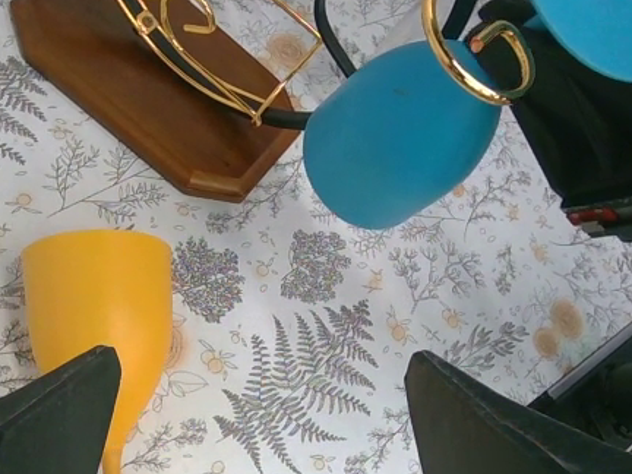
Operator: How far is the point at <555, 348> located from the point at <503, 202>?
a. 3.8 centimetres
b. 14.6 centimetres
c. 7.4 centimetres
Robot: b
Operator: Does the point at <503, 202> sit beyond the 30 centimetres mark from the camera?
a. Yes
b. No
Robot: a
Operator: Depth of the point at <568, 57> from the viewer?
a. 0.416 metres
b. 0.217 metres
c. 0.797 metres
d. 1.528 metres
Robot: b
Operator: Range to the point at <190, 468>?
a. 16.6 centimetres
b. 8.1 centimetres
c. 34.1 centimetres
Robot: c
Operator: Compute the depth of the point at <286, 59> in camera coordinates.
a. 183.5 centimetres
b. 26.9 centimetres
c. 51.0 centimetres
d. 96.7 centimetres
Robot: c
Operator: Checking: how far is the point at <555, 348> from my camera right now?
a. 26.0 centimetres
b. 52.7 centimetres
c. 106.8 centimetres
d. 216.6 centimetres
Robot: b
